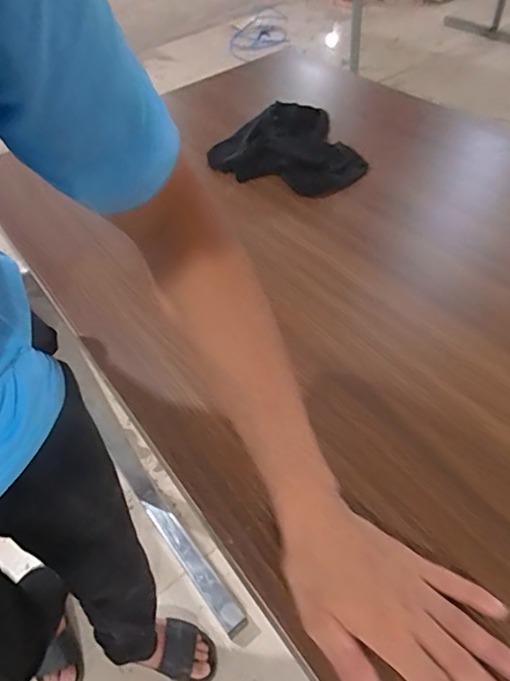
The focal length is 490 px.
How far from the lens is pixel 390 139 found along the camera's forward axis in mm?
834

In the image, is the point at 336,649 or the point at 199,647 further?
the point at 199,647

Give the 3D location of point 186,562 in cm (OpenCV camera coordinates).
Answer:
(-16.1, 52.2, 116.2)

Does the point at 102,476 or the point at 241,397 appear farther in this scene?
the point at 102,476

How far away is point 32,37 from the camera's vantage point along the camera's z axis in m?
0.226

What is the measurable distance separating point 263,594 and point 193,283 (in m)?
0.244

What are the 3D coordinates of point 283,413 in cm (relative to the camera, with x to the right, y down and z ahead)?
(2.1, 5.4, 36.2)

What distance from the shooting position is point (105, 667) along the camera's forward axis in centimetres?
106.8

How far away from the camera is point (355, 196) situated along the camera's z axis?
0.719 m

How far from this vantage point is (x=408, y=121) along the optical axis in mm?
862

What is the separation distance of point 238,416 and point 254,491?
0.097m

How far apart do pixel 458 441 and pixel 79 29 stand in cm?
42.1

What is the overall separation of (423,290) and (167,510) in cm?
94.2

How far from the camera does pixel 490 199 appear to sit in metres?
0.685

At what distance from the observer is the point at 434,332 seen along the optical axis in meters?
0.537

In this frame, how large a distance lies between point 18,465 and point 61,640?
805mm

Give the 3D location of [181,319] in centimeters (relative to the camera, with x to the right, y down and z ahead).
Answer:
(-5.7, -1.6, 38.4)

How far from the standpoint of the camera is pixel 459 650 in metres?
0.329

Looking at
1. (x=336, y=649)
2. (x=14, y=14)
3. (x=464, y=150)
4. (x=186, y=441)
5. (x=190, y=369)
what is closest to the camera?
(x=14, y=14)

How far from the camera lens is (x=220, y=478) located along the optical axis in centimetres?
44.0

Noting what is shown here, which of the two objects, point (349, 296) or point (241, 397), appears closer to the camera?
point (241, 397)

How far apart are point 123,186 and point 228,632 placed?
107.4 cm

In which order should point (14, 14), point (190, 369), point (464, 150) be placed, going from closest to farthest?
1. point (14, 14)
2. point (190, 369)
3. point (464, 150)
